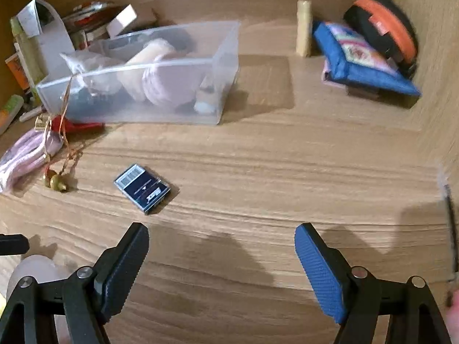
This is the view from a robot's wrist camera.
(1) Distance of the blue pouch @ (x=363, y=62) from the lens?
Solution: around 0.198 m
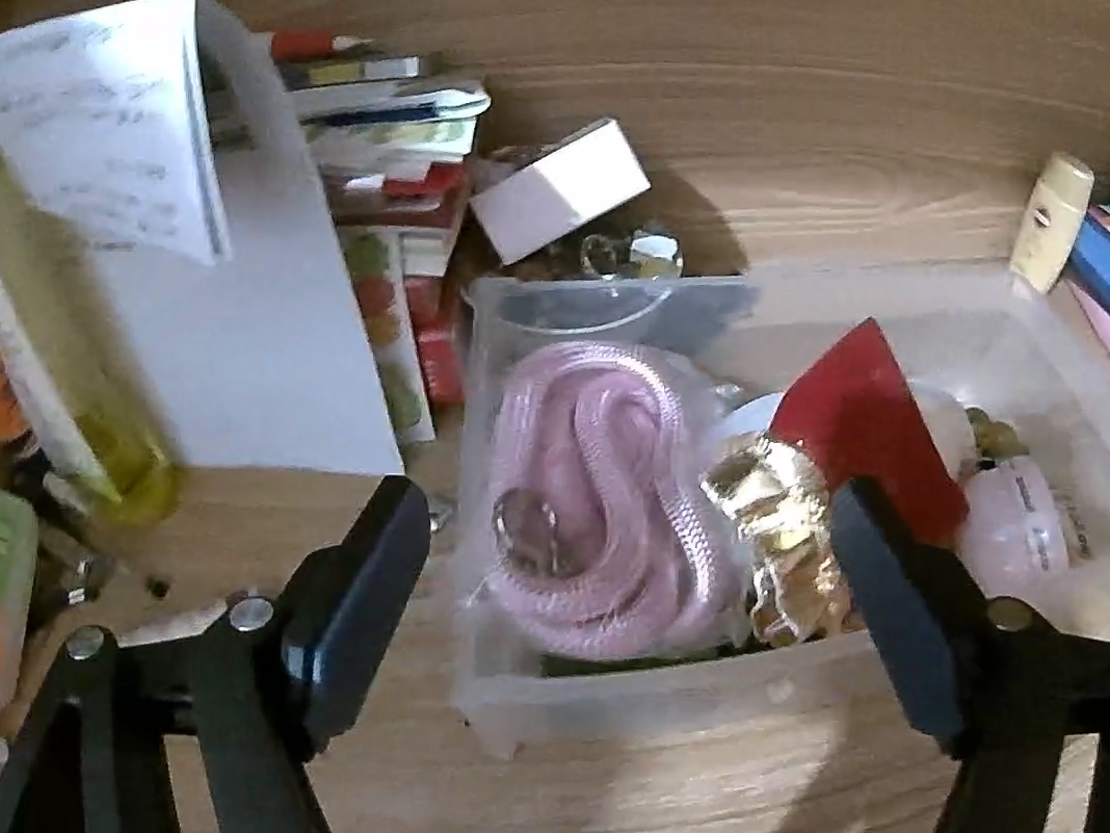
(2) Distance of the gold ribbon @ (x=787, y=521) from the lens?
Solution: around 0.146 m
